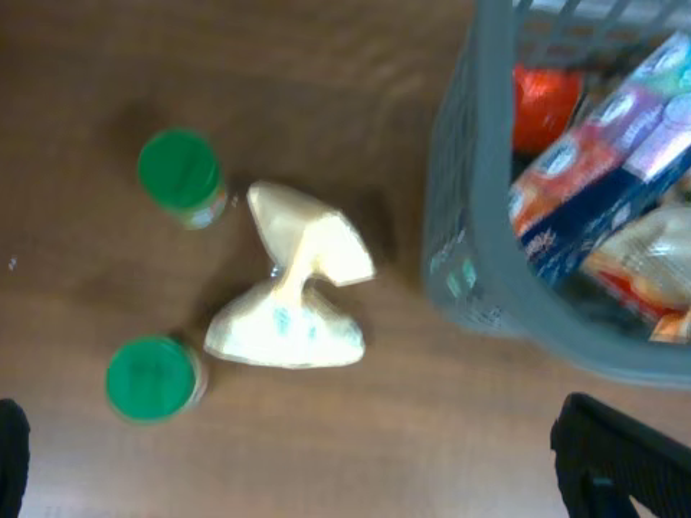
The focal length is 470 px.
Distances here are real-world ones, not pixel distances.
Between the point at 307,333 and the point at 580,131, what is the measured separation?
0.919 feet

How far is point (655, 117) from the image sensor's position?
1.216ft

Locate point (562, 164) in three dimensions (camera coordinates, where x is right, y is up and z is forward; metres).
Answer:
(0.173, 0.076, 0.384)

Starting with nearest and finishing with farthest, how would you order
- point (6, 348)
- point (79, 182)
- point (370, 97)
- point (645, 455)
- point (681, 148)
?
1. point (645, 455)
2. point (681, 148)
3. point (6, 348)
4. point (79, 182)
5. point (370, 97)

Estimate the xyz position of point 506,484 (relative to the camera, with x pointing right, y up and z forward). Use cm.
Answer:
(14.9, -21.0, 44.2)

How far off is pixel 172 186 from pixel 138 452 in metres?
0.244

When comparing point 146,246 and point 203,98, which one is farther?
point 203,98

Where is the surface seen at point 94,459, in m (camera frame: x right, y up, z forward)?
(-0.229, -0.183, 0.410)

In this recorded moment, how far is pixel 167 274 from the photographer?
1.492ft

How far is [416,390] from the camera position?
45.3cm

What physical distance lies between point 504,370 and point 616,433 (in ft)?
1.343

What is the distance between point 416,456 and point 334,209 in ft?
0.831

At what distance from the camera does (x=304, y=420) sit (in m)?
0.436

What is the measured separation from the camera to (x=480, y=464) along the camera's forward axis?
0.444 m

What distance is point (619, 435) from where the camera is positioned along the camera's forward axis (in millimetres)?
79

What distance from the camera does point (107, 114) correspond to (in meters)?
0.488

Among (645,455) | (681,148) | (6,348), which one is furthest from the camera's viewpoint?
(6,348)

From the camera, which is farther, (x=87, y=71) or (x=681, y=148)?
(x=87, y=71)

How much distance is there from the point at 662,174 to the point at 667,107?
54 mm

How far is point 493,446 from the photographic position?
44.9 cm

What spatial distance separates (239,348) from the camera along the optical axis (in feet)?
1.345

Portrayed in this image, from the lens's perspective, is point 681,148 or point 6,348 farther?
point 6,348

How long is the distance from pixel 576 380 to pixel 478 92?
361 mm
